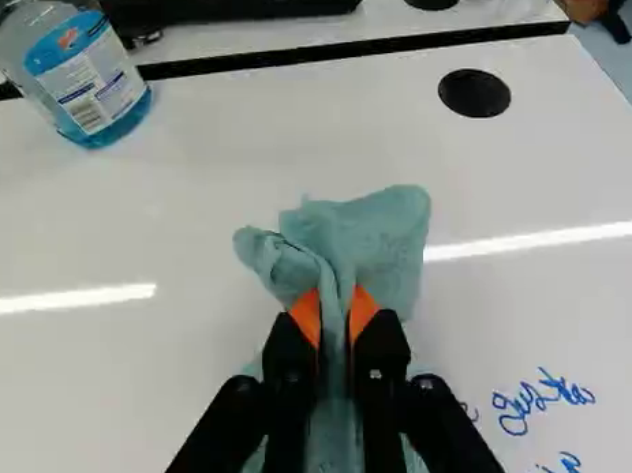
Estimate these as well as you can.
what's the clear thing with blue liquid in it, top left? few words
a clear plastic bottle
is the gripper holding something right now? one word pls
Yes
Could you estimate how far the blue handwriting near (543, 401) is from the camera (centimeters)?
approximately 24.3 centimetres
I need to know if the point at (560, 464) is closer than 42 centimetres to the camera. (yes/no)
yes
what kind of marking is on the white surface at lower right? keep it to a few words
blue cursive handwriting
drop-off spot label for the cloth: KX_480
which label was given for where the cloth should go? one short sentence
The cloth should go to KX_480.
